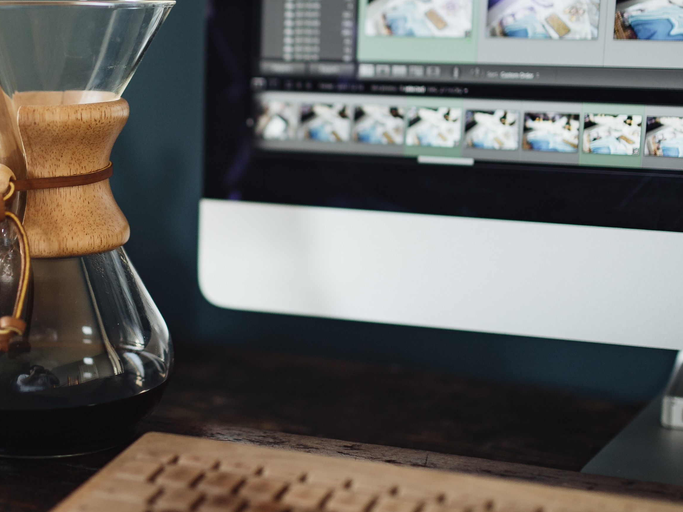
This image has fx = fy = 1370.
The distance between the lens and the chemex coffee maker is 65 cm.
